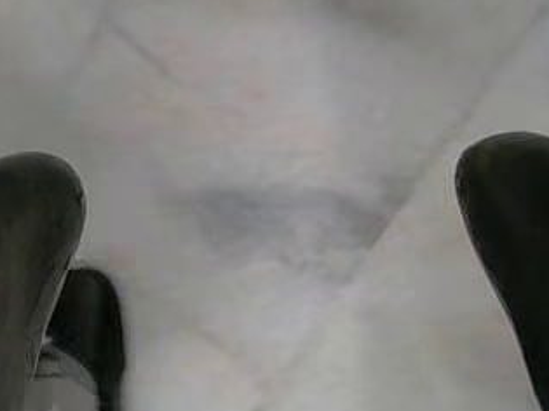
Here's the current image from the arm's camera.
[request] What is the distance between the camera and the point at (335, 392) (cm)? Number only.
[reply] 66.2
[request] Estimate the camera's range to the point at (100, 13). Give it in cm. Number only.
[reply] 62.7
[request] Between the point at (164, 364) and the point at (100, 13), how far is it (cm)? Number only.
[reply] 33.1
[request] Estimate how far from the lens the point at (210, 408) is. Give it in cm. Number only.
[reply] 65.4
